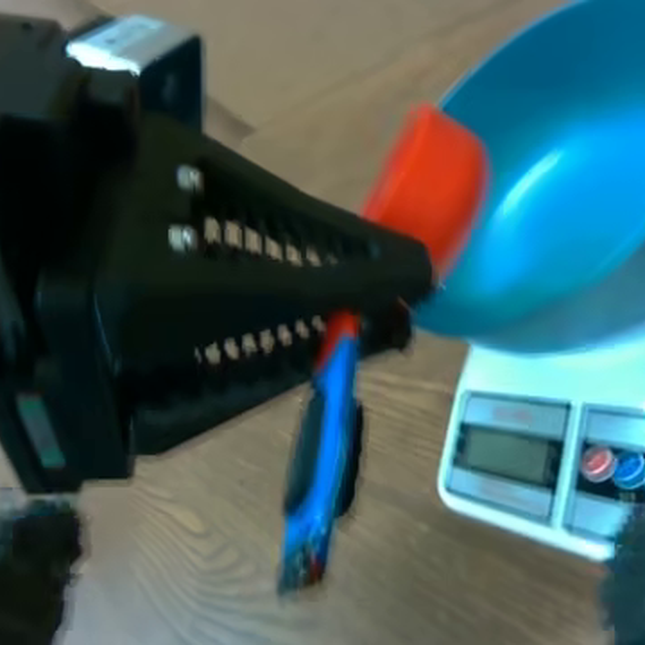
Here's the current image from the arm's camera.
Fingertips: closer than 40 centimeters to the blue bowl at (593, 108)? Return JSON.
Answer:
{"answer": true}
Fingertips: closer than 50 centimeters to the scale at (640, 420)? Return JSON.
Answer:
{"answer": true}
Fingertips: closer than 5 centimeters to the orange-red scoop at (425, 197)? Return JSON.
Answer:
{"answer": false}
